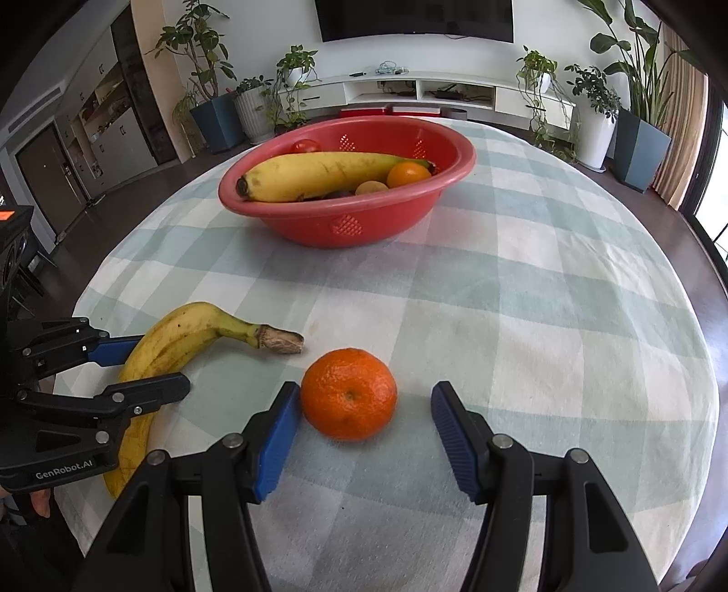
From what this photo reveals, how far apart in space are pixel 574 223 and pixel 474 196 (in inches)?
3.90

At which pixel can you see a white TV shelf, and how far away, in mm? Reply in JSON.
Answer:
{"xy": [432, 91], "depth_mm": 1451}

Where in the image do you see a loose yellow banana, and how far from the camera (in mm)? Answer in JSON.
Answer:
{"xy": [182, 333], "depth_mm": 133}

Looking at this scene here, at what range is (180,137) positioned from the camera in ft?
6.433

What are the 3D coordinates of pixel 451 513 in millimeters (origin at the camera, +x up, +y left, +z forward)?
(-83, -37, 93)

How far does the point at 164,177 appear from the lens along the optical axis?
2.047 m

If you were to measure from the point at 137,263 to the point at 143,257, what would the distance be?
0.42 inches

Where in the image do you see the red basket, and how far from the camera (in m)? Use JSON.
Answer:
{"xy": [337, 223], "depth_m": 0.153}

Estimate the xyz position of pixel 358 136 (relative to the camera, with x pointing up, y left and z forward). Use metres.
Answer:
(0.185, 0.007, 0.244)

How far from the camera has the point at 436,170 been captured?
20.5 centimetres

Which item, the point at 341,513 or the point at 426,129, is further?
the point at 426,129

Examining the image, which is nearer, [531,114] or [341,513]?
[341,513]

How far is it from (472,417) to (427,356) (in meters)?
0.051

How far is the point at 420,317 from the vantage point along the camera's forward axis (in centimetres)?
15.1

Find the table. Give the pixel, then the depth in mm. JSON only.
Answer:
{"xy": [546, 296], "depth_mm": 149}

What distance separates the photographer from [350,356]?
11.1cm

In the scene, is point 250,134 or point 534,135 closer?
point 534,135

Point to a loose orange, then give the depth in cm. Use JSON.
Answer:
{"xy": [348, 394], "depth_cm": 10.2}

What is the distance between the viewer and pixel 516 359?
129mm

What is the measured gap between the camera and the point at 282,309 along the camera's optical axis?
16.7 cm

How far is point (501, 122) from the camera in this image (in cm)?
152.8

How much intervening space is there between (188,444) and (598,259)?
0.311 meters
